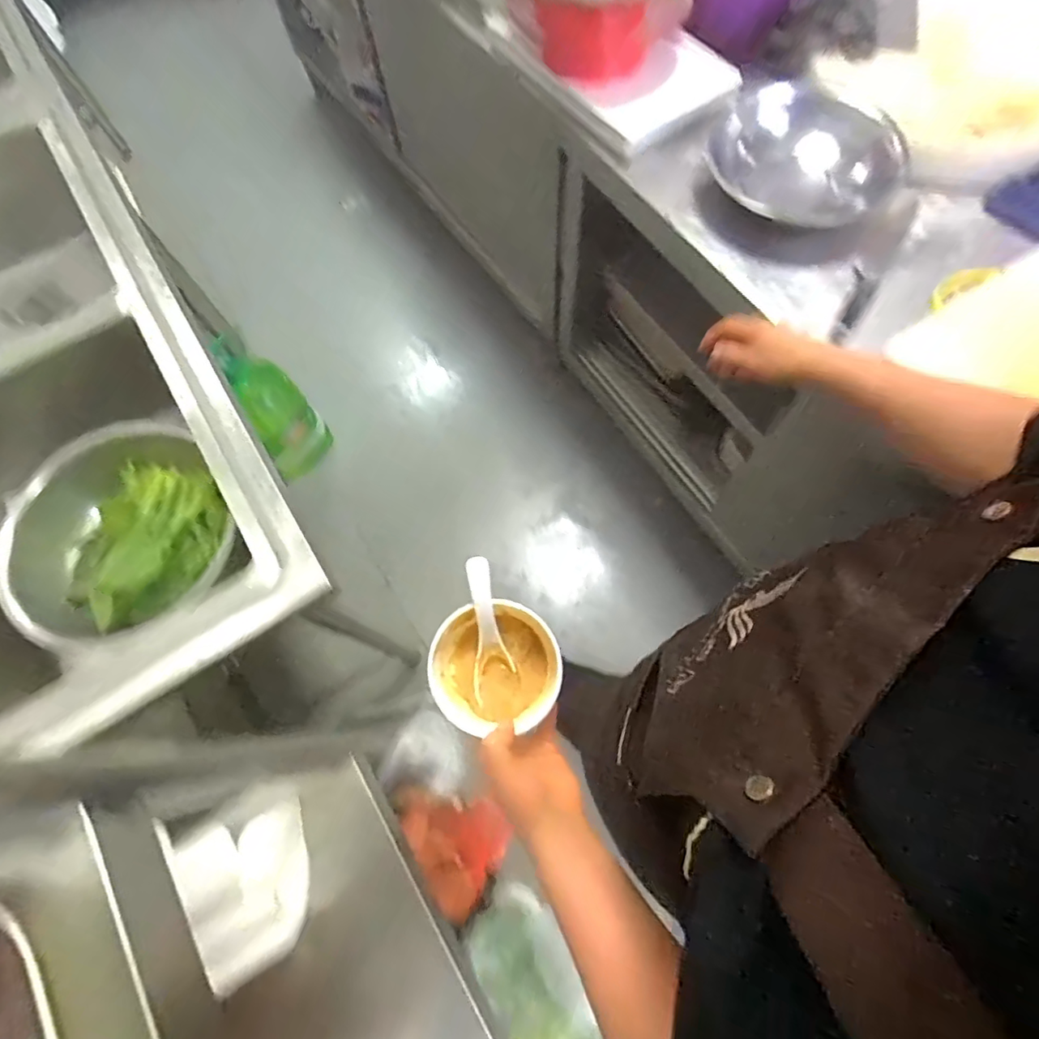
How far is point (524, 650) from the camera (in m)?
0.43
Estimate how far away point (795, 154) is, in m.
0.79
